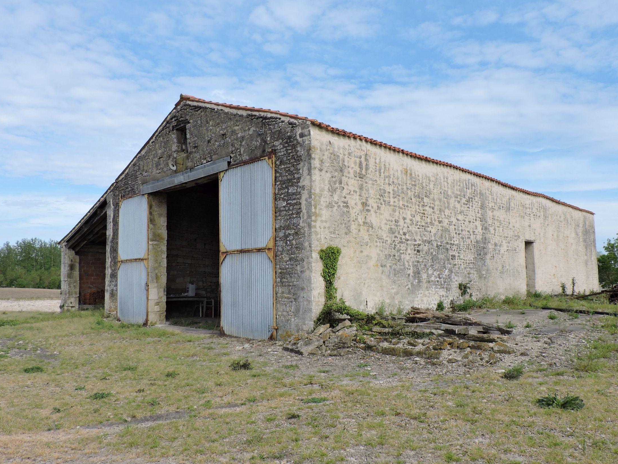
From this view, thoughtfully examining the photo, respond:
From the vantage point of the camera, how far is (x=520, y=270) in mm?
19829

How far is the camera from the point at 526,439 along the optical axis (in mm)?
4530

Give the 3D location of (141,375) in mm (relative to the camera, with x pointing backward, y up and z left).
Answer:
(-8229, -2399, 2813)

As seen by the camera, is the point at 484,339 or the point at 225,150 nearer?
the point at 484,339

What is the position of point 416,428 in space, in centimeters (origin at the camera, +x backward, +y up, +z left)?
(-494, -199, -109)

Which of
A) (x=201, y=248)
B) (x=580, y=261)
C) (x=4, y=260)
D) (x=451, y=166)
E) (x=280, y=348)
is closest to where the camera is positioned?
(x=280, y=348)

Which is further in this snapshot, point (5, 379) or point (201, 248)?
point (201, 248)

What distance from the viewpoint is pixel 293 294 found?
1114cm

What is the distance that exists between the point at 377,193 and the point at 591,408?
806 centimetres

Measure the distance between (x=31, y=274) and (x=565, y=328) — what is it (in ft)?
191

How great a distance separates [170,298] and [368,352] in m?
10.2

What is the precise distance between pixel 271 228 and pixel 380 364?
4590 millimetres

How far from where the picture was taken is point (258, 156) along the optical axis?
12.2 meters

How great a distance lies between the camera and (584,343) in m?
9.16

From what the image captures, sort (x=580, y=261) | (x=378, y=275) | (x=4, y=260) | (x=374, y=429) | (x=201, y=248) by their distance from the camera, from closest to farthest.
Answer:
(x=374, y=429), (x=378, y=275), (x=201, y=248), (x=580, y=261), (x=4, y=260)

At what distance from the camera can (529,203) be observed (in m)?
20.9

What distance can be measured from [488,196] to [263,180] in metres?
9.88

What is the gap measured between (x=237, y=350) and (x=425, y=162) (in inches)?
321

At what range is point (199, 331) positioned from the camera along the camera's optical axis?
13791 mm

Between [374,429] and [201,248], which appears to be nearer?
[374,429]

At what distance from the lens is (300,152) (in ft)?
36.6

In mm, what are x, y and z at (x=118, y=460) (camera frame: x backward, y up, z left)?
(-4506, -2092, 1745)

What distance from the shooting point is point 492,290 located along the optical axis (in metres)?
17.8
